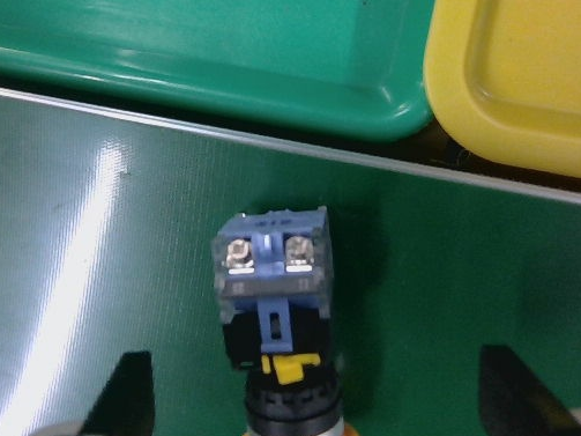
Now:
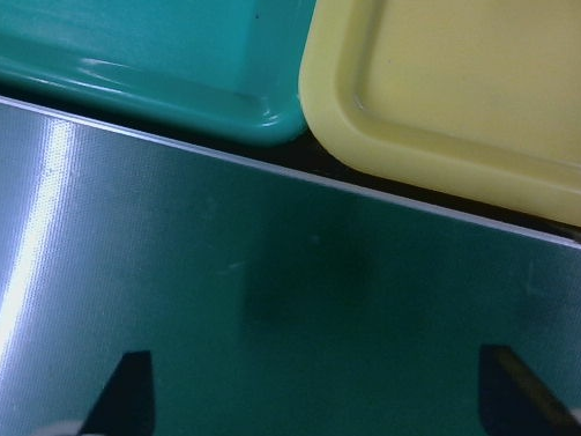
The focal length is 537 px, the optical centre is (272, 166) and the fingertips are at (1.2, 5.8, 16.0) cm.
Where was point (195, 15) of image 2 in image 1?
[300, 7]
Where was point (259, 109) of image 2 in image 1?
[379, 101]
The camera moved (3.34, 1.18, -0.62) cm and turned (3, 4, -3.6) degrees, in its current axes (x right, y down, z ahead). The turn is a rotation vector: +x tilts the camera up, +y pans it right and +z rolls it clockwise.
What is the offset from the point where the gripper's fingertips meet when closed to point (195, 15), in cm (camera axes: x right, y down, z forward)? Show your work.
Same point in image 1: (300, 7)
Lens distortion: small
Without the rotation = (300, 7) rotated by (-3, -4, 3.6) degrees = (271, 38)
Disparity in x = 271 - 195 = 76 px
Pixels from centre = 271 - 272 = -1 px
Depth = (focal length * move right - pixels from centre * move ahead) / disparity = (537 * 3.34 - (-1) * (-0.62)) / 76 = (1793.58 - 0.62) / 76 = 1792.96 / 76 = 23.6 cm
Right of the camera = (x - centre x) * depth / focal length = (195 - 272) * 23.6 / 537 = -3.4 cm
Down from the camera = (y - centre y) * depth / focal length = (15 - 166) * 23.6 / 537 = -6.6 cm
Offset = (right, down, depth) - fingertips = (-3.4, -6.6, 23.6) - (1.2, 5.8, 16.0) = (-4.6, -12.4, 7.6) cm
Would closing now pinch that exact spot? no
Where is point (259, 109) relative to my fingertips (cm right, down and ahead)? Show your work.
Same point in image 1: (379, 101)
Lens distortion: small
Without the rotation = (379, 101) rotated by (-3, -4, 3.6) degrees = (343, 136)
Disparity in x = 343 - 259 = 84 px
Pixels from centre = 343 - 272 = 71 px
Depth = (focal length * move right - pixels from centre * move ahead) / disparity = (537 * 3.34 - 71 * (-0.62)) / 84 = (1793.58 - (-44.02)) / 84 = 1837.6 / 84 = 21.9 cm
Right of the camera = (x - centre x) * depth / focal length = (259 - 272) * 21.9 / 537 = -0.5 cm
Down from the camera = (y - centre y) * depth / focal length = (109 - 166) * 21.9 / 537 = -2.3 cm
Offset = (right, down, depth) - fingertips = (-0.5, -2.3, 21.9) - (1.2, 5.8, 16.0) = (-1.7, -8.1, 5.9) cm
Would closing now pinch that exact spot? no
